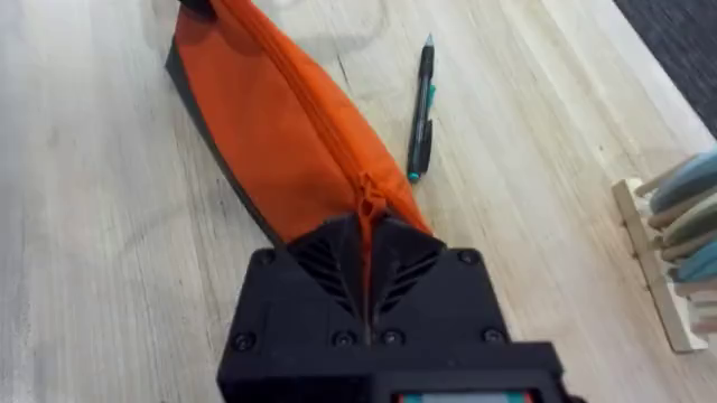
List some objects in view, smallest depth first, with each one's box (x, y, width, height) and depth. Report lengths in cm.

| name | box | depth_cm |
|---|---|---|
| blue plate | [650, 150, 67, 64] | 25.5 |
| wooden rack | [613, 165, 104, 188] | 27.8 |
| black pen | [407, 35, 28, 147] | 31.3 |

